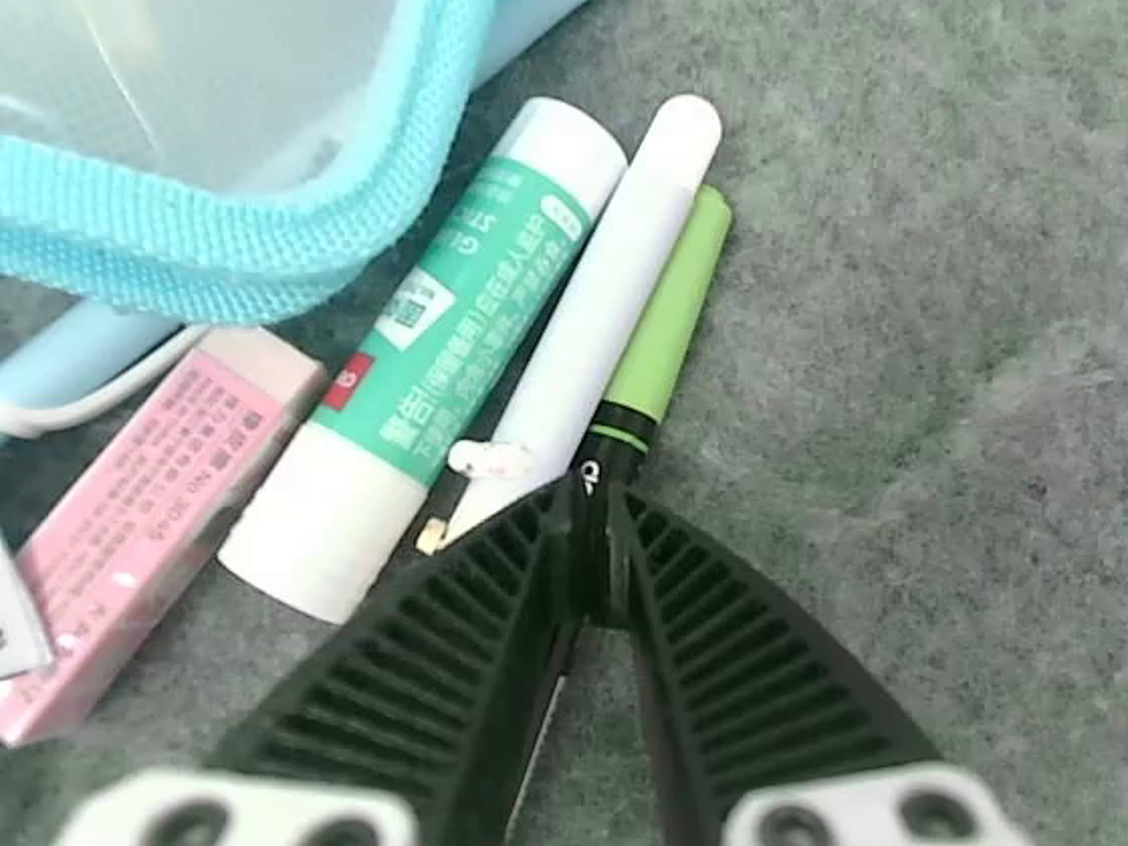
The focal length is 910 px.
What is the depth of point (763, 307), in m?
0.160
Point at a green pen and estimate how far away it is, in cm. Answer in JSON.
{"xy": [677, 301], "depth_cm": 15.0}
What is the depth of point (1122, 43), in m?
0.188
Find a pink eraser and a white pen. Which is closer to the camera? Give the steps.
Pink eraser: at (142, 523), depth ≈ 12.2 cm
White pen: at (608, 301), depth ≈ 14.4 cm
Depths: 12.2 < 14.4
Answer: pink eraser
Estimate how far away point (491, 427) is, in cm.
14.7
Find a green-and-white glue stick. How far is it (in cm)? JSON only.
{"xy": [455, 364], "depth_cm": 13.7}
